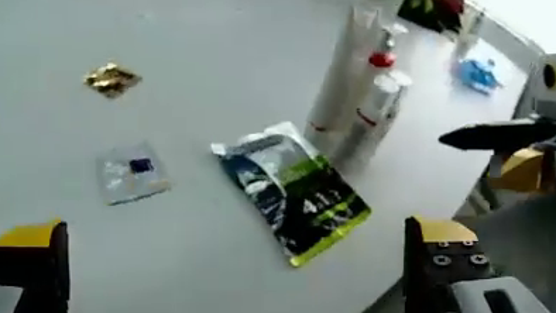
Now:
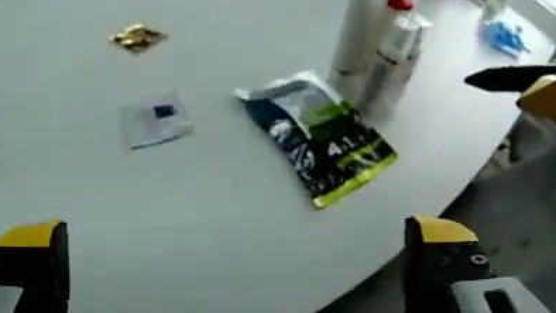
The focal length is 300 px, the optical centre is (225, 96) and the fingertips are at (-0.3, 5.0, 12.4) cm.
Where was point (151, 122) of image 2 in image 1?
[127, 176]
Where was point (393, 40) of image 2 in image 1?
[373, 100]
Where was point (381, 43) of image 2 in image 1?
[361, 102]
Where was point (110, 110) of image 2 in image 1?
[84, 159]
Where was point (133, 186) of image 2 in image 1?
[112, 244]
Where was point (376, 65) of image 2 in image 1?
[354, 125]
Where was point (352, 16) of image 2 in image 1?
[333, 75]
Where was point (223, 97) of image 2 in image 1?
[199, 152]
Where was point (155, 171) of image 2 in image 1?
[133, 226]
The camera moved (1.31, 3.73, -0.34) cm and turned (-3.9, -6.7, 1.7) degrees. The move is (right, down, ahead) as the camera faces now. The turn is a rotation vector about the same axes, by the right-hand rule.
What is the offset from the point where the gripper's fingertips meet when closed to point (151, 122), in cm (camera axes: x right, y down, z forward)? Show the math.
In image 1: (127, 176)
Lens distortion: too large to triangulate
Depth ≈ 29.8 cm
Right of the camera ≈ -7.5 cm
Down from the camera ≈ 2.6 cm
From the fingertips = (right, down, depth) - fingertips = (-7.5, 2.6, 29.8) - (-0.3, 5.0, 12.4) = (-7.2, -2.4, 17.4) cm
Is that point where the fingertips would close? no
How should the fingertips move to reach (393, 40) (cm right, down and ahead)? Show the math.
In image 1: (373, 100)
Lens distortion: too large to triangulate
Depth ≈ 26.0 cm
Right of the camera ≈ 16.6 cm
Down from the camera ≈ -5.6 cm
From the fingertips = (right, down, depth) - fingertips = (16.6, -5.6, 26.0) - (-0.3, 5.0, 12.4) = (16.9, -10.6, 13.6) cm
Is that point where the fingertips would close? no
